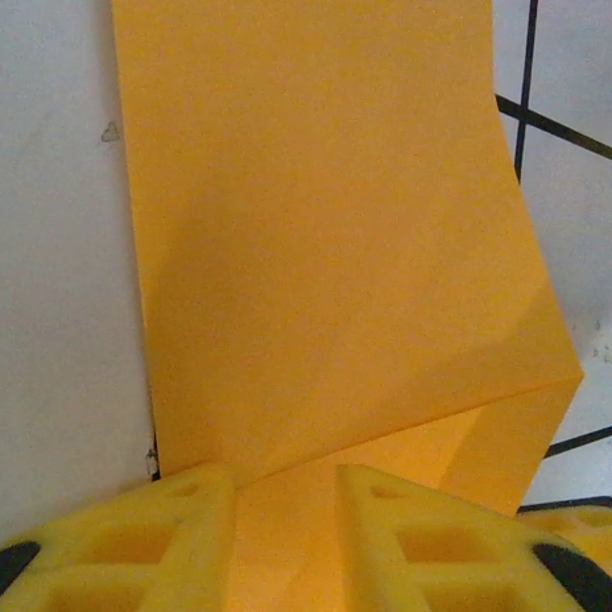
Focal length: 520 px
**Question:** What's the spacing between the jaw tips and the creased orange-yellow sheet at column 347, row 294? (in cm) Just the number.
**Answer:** 4.0

